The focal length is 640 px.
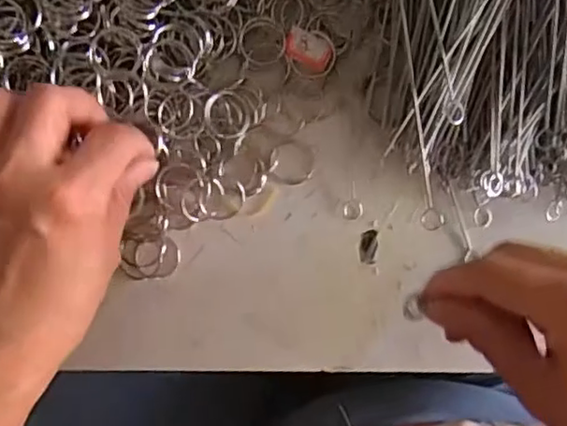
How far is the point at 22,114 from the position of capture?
27.3 centimetres

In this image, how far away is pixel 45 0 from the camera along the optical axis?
31.4 centimetres

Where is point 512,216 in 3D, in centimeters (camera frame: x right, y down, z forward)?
(12.2, 0.2, 34.1)

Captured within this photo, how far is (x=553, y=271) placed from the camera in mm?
238

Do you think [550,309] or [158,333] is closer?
[550,309]

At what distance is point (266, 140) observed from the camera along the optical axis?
0.35 metres

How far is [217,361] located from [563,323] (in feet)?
0.60

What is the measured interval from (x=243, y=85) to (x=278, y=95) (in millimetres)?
20

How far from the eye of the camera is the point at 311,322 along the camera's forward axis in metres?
0.34

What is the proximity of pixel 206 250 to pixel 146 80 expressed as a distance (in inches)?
3.69

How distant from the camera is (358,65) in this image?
34.4 centimetres

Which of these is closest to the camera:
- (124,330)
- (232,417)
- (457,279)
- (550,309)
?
(550,309)

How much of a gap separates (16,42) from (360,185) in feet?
0.62

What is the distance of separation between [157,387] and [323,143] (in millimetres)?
214

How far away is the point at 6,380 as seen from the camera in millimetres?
262

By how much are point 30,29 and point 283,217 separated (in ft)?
0.52

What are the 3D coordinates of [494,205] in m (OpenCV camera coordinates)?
(0.113, -0.004, 0.343)

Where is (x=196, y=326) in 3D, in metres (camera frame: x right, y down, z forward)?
(-0.047, 0.061, 0.348)

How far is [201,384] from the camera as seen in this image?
0.44 metres

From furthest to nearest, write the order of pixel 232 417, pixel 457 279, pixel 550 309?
1. pixel 232 417
2. pixel 457 279
3. pixel 550 309

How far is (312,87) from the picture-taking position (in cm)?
34.5

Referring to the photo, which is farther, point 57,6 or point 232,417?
point 232,417

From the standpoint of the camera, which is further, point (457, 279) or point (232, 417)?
point (232, 417)
